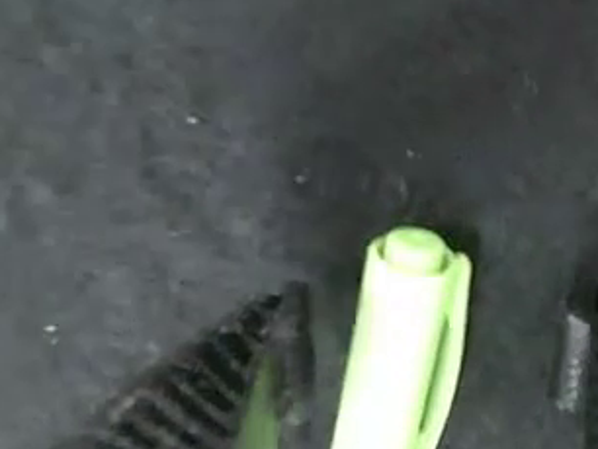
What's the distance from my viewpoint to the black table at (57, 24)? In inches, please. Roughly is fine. 5
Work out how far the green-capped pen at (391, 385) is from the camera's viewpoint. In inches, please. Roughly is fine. 5
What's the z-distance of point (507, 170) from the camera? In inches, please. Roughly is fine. 5
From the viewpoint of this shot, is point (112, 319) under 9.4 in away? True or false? true
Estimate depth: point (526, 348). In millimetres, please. 129
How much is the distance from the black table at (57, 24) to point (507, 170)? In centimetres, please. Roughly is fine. 6
